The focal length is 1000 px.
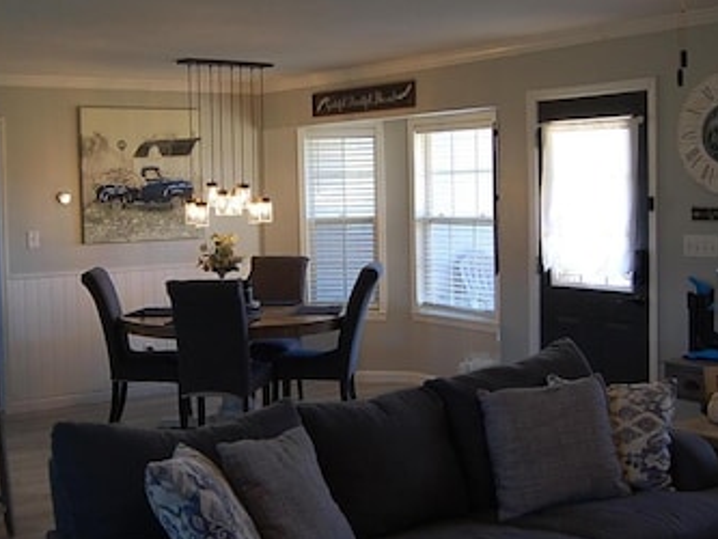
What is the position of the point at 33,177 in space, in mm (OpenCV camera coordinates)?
(-2355, -661, 7084)

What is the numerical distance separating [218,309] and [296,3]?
1.81 m

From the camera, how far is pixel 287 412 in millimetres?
3165

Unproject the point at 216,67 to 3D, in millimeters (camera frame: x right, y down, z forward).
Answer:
(-1028, -1458, 7133)

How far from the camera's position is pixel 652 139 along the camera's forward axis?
18.2 feet

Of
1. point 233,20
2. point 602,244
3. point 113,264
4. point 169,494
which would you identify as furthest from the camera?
point 113,264

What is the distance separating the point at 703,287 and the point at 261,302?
9.54 feet

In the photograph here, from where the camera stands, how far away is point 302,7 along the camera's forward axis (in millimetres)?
4670

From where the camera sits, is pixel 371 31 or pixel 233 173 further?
pixel 233 173

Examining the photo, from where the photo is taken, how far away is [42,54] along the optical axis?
236 inches

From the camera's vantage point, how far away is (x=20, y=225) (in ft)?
23.1

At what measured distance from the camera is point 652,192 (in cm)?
560

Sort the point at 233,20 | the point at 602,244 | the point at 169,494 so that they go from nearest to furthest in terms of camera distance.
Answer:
the point at 169,494, the point at 233,20, the point at 602,244

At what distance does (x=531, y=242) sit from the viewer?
20.8ft

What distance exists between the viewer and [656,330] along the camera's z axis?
18.5ft

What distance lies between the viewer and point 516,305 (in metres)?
6.47

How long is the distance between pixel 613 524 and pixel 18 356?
16.2 feet

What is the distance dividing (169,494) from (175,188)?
5352 mm

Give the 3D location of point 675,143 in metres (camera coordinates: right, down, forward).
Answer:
(1.68, -0.68, 5.47)

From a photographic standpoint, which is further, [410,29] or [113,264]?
[113,264]

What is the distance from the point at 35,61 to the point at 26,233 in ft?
4.53

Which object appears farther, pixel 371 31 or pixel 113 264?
pixel 113 264

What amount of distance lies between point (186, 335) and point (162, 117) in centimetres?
260
